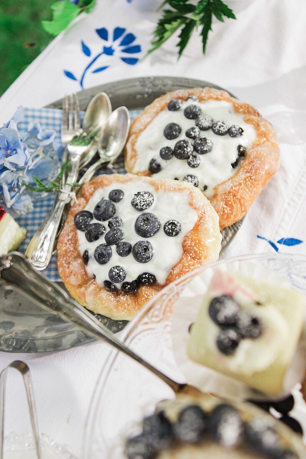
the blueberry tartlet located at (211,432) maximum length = 8.4 cm
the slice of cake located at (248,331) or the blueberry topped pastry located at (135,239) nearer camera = The slice of cake
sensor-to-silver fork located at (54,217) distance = 48.1 cm
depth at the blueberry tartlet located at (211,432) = 31.4 cm
